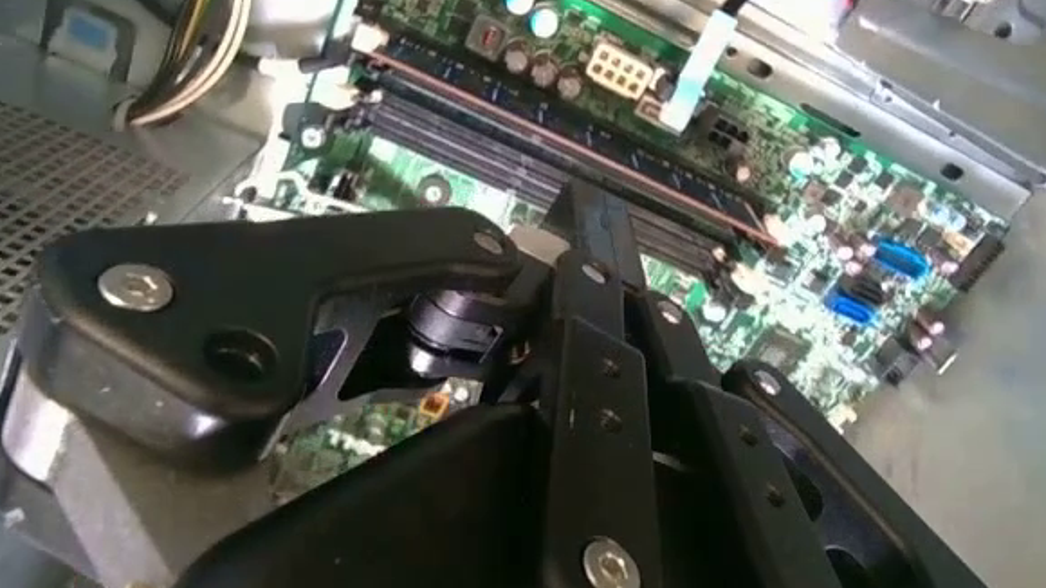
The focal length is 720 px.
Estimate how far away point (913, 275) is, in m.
0.261
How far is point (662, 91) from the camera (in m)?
0.215
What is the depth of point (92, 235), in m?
0.070
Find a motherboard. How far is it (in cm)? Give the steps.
Location: (814, 260)
Edges: (340, 62), (953, 339)
Apparent span = √((953 - 340)² + (339 - 62)²) = 673 px
True span ≈ 24.0 cm
Distance from the camera = focal length · true span / apparent span = 720 · 24.0 / 673 = 25.7 cm
